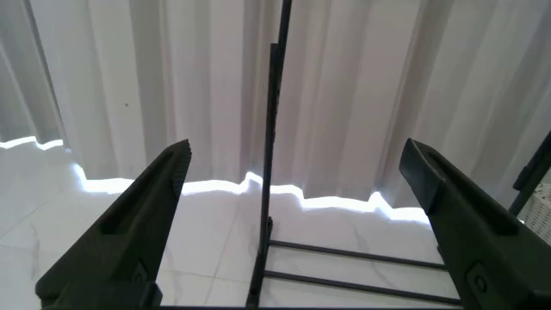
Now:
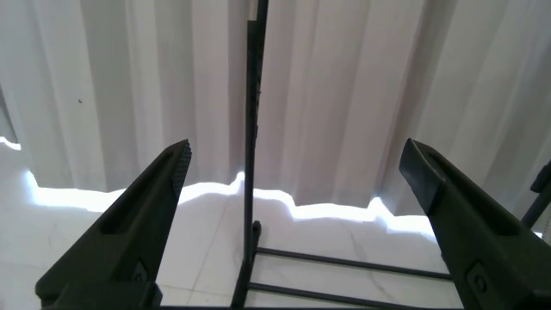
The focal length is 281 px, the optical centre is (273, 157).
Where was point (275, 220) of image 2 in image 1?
[287, 211]
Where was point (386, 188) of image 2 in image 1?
[386, 183]
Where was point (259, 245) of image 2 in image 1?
[272, 238]
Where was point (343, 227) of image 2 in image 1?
[348, 222]
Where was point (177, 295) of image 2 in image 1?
[200, 282]
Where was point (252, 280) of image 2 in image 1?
[267, 268]
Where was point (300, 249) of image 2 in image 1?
[309, 241]
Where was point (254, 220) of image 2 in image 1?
[268, 215]
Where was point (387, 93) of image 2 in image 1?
[388, 99]
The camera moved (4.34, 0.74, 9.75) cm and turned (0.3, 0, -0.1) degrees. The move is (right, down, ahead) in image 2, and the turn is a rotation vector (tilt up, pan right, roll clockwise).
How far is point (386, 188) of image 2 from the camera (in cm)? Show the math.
In image 1: (386, 183)
Lens distortion: small
Corrected for the turn = (386, 183) rotated by (-0.3, 0, 0.1) degrees = (386, 185)
Parallax in y = 185 - 188 = -3 px, too small to triangulate
Estimated depth ~ 115.5 cm
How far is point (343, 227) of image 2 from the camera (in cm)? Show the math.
In image 1: (348, 222)
Lens distortion: small
Corrected for the turn = (348, 222) rotated by (-0.3, 0, 0.1) degrees = (348, 224)
Parallax in x = 348 - 343 = 5 px, too small to triangulate
Estimated depth ~ 111.2 cm
